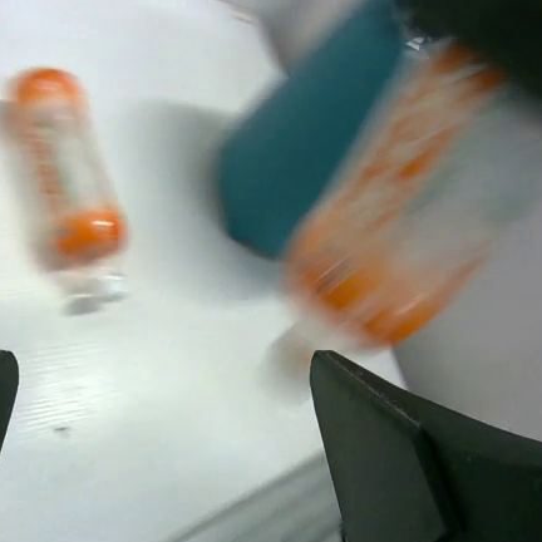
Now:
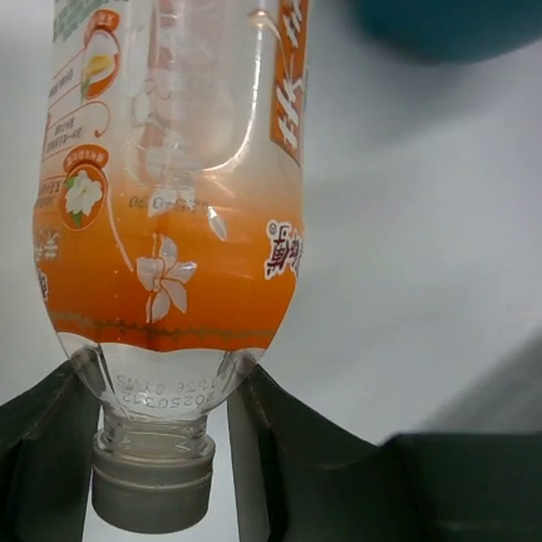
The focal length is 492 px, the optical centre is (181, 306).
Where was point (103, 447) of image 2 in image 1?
moved
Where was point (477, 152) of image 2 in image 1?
[296, 317]
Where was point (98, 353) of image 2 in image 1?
moved
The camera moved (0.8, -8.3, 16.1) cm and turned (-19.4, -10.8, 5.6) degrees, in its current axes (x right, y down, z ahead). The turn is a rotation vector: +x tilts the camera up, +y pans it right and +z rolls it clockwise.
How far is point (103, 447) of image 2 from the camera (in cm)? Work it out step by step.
Same point in image 1: it moved, so can't triangulate
Depth by eye ≈ 10.4 cm
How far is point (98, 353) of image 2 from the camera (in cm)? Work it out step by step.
Same point in image 1: it moved, so can't triangulate
Depth by eye ≈ 9.4 cm
